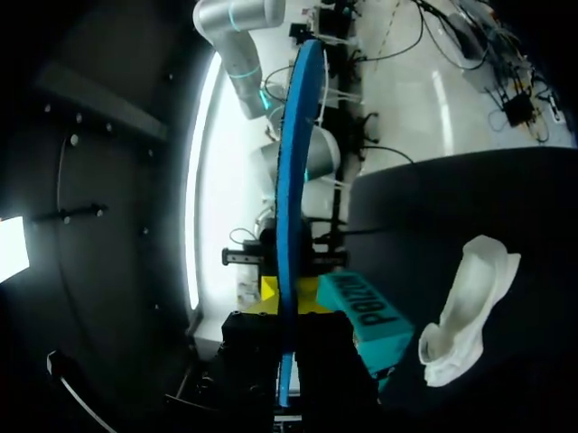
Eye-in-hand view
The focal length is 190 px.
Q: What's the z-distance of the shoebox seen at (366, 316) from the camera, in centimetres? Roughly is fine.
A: Depth: 41 cm.
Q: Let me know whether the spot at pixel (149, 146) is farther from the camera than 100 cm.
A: yes
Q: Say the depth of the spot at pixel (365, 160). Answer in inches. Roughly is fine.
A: That's 89 in.
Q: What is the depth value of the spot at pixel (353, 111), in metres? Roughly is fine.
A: Somewhere near 2.52 m.
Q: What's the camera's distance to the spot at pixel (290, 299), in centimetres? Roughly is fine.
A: Roughly 9 cm.
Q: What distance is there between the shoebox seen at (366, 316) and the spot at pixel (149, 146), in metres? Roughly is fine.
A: 3.42 m
